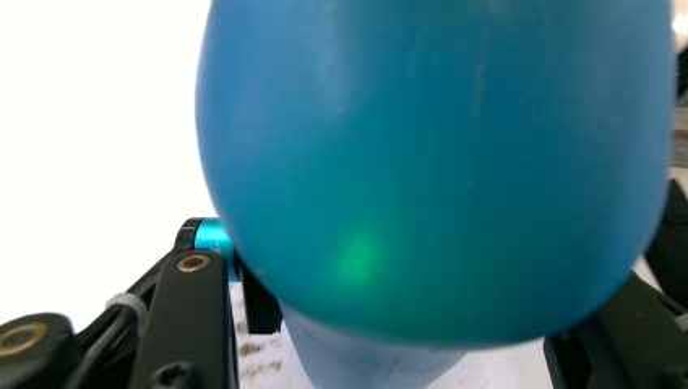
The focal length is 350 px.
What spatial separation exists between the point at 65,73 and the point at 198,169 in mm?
171

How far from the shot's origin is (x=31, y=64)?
0.306 m

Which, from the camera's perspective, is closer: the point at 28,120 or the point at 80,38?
the point at 28,120

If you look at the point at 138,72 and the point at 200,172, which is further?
the point at 138,72

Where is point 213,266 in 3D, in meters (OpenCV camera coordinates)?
(-0.026, 0.015, 0.072)

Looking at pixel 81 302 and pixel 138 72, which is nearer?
pixel 81 302

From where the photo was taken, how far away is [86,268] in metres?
0.201

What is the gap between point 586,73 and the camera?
4.6 cm

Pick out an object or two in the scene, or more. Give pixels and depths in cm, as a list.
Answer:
- bottle (438, 162): 4.7 cm

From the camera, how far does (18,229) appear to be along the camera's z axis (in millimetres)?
213

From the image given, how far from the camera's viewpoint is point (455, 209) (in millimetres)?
48

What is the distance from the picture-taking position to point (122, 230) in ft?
0.709

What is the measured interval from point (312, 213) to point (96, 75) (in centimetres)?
34.0

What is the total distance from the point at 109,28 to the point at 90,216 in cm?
22.7

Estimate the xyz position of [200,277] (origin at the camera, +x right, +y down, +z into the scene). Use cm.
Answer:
(-2.8, 1.7, 6.8)

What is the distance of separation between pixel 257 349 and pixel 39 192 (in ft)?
0.605

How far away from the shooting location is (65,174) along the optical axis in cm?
23.9

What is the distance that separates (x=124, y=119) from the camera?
0.894 ft
